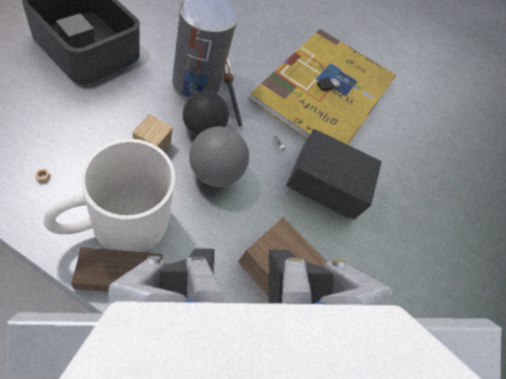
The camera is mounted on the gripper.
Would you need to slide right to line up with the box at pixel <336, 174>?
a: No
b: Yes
b

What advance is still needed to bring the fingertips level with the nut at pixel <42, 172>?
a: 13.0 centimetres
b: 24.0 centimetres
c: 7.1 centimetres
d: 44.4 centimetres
b

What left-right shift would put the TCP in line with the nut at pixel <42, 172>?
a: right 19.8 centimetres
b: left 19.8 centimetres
b

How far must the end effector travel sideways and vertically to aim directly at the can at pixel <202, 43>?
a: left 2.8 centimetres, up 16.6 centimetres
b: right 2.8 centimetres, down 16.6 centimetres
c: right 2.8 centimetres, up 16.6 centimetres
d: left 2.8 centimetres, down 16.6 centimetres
a

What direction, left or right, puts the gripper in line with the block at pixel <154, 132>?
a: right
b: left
b

